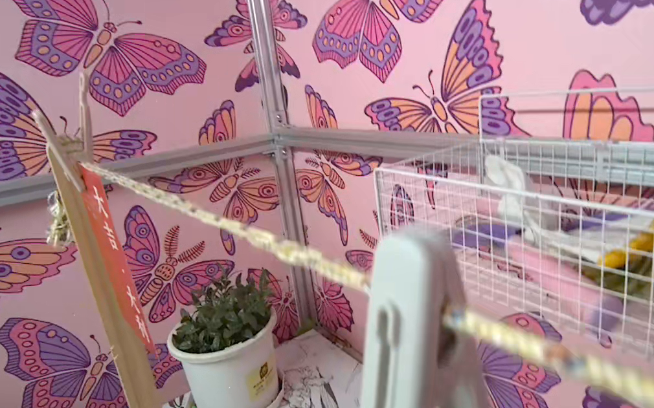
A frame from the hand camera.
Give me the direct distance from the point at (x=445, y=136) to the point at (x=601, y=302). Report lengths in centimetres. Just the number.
32
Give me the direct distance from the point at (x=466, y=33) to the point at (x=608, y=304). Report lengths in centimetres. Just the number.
35
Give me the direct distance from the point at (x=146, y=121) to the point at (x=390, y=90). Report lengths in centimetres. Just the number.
43
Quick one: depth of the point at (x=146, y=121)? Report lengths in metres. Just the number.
0.80
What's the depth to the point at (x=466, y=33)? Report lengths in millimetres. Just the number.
496
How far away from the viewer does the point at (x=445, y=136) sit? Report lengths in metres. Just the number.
0.53
